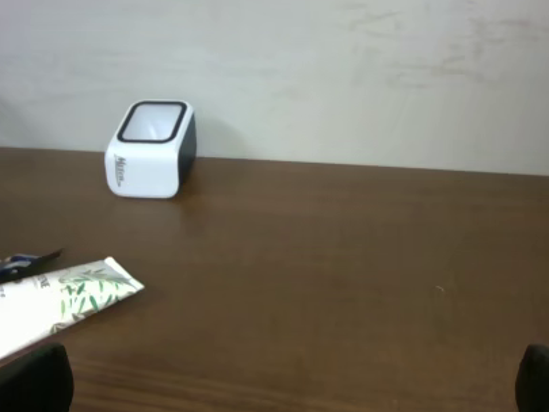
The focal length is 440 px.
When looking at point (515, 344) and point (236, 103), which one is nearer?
point (515, 344)

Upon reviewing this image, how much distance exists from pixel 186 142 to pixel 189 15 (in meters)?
0.17

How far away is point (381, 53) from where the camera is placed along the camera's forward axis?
21.50 inches

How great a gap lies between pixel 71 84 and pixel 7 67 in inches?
3.83

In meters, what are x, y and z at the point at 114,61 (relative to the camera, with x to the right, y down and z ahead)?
(-0.219, -0.198, 0.610)

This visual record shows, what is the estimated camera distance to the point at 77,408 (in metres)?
0.28

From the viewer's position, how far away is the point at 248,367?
1.013ft

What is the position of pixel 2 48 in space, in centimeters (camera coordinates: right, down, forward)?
(-38.4, -22.3, 62.8)

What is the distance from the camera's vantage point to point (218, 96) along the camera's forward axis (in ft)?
1.99

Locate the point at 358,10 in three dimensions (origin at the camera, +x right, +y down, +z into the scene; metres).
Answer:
(0.102, -0.236, 0.527)

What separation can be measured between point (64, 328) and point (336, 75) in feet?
1.39

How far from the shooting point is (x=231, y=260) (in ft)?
1.39

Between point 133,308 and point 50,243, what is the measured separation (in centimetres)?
15.0

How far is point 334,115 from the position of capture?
59.4 cm

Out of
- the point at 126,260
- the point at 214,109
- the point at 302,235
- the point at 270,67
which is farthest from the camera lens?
the point at 214,109

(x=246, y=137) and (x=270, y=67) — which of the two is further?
(x=246, y=137)

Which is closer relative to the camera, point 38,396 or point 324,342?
point 38,396

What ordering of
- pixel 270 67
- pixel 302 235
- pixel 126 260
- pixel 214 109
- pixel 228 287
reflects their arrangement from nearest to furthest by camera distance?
1. pixel 228 287
2. pixel 126 260
3. pixel 302 235
4. pixel 270 67
5. pixel 214 109

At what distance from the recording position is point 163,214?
505 mm

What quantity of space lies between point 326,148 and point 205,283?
0.30 metres

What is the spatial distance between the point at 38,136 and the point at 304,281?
519mm

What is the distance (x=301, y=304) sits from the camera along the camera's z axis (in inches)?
14.44

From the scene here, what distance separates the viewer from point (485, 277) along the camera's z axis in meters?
0.39
